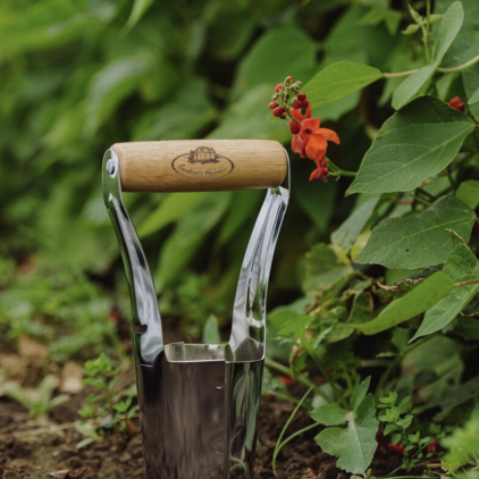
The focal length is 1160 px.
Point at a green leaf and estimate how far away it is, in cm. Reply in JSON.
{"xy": [412, 146], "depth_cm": 75.3}
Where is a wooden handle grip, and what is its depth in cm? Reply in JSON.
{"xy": [200, 165], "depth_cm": 71.0}
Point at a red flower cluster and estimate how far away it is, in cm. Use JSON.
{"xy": [303, 126], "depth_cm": 74.2}
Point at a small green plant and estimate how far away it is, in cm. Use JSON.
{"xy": [106, 404], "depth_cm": 91.6}
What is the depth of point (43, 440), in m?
0.912
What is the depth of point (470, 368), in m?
0.863
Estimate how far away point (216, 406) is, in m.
0.720
